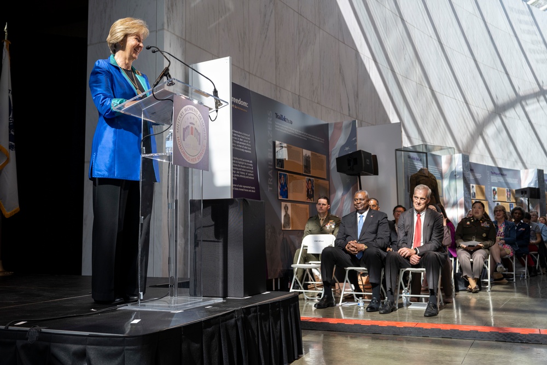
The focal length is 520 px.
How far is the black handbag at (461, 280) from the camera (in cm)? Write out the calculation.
Opposite edges: (460, 272), (460, 291)
Actual span ~ 26.8 cm
Span in the image = 291 - 272 = 19 px
Distance from the camera = focal length * actual span / span in the image = 520 * 26.8 / 19 = 733.5 cm
